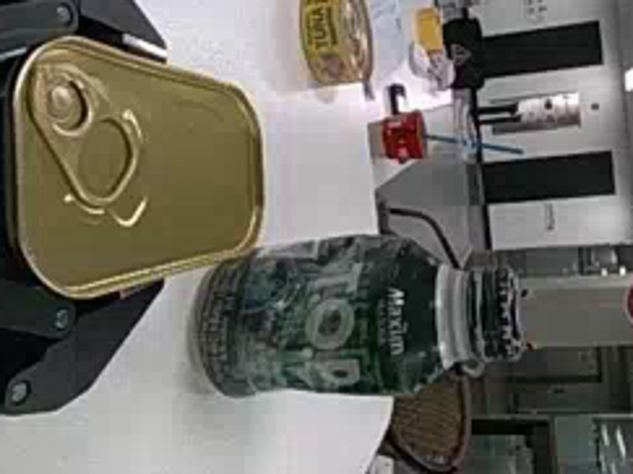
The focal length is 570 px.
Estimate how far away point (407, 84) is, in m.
1.277
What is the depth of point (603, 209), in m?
9.035
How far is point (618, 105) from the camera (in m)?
8.851
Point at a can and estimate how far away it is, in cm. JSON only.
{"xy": [334, 24], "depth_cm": 38.5}
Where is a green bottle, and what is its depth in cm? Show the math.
Position in the image: (342, 316)
Edge pixels: (196, 316), (517, 316)
Apparent size = 517 − 196 = 321 px
Actual size ≈ 13.1 cm
Distance from the camera = focal length × actual size / apparent size = 570 × 13.1 / 321 = 23.3 cm
